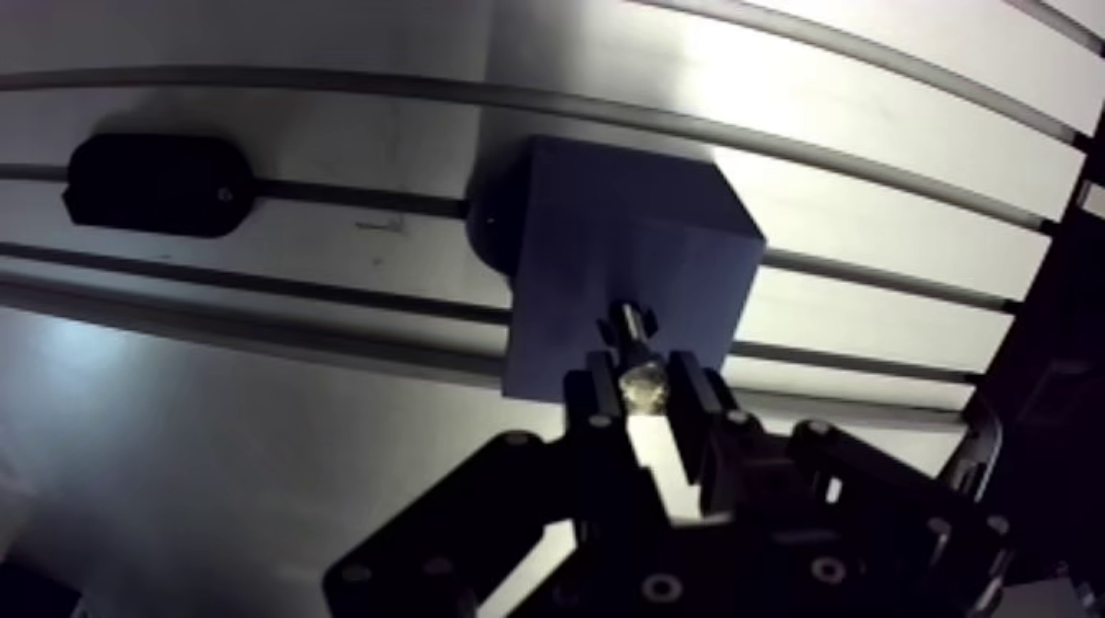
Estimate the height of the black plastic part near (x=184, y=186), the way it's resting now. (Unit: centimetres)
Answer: 1.8 cm
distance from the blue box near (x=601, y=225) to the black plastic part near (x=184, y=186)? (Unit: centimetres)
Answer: 18.2 cm
